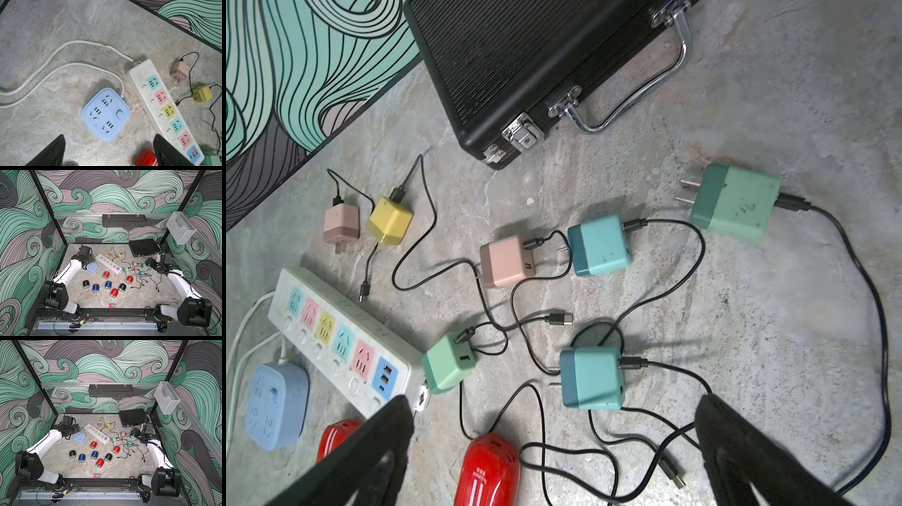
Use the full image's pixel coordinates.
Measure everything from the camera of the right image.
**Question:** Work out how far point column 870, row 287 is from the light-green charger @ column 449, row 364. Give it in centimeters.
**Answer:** Approximately 32.3 cm.

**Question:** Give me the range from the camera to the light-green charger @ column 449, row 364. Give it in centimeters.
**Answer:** Approximately 27.0 cm.

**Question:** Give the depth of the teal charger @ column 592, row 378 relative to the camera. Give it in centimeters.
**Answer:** Approximately 21.9 cm.

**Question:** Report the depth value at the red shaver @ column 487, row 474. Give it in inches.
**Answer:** Approximately 9.5 in.

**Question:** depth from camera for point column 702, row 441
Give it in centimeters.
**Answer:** Approximately 9.6 cm.

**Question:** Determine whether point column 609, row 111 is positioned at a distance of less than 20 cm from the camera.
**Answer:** No.

